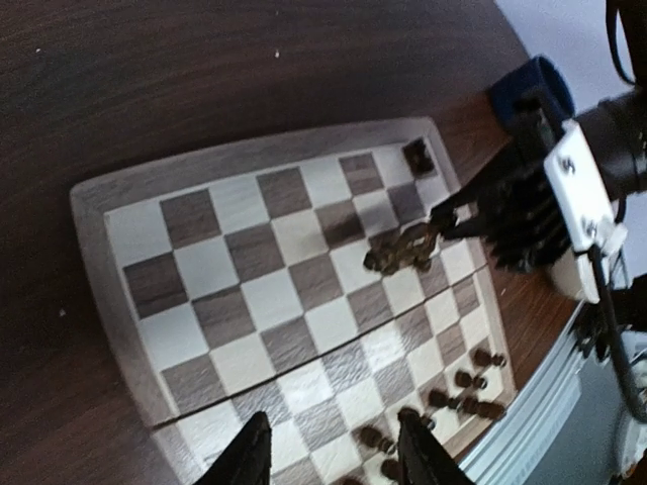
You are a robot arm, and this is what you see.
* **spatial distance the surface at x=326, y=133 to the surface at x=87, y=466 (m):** 0.280
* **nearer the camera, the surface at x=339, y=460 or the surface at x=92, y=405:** surface at x=92, y=405
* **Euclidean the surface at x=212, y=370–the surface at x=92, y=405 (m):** 0.087
